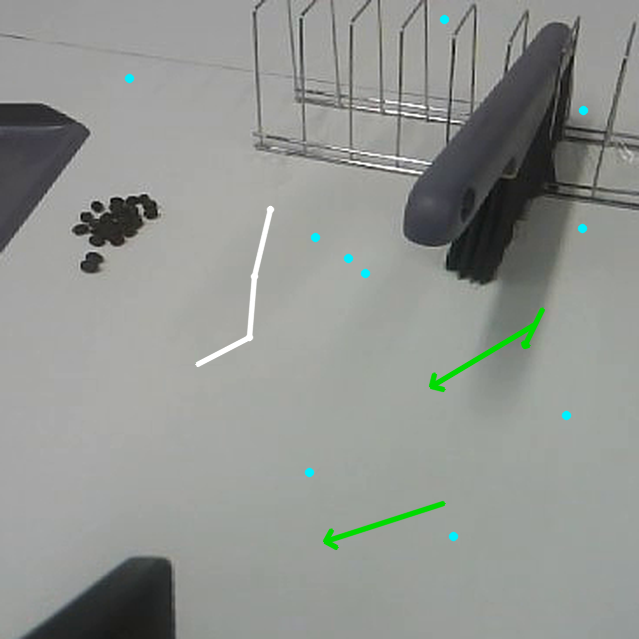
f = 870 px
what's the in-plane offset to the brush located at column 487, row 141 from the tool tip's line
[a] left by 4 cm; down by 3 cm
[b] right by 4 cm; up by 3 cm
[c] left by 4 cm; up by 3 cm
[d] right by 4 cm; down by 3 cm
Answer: b
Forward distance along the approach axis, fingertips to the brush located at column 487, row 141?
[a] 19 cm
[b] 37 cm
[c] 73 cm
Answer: b
